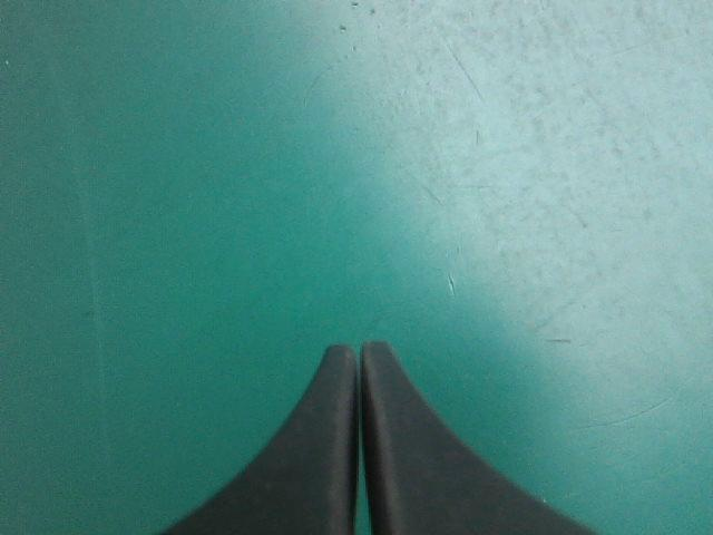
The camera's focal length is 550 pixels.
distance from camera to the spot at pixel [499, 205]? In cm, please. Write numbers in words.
Twenty-five centimetres
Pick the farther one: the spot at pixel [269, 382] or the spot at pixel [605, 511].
The spot at pixel [269, 382]
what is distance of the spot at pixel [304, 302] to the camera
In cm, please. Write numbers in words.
Twenty-seven centimetres
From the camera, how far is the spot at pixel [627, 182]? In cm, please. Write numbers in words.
Twenty-four centimetres
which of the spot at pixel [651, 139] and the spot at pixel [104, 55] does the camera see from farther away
The spot at pixel [104, 55]
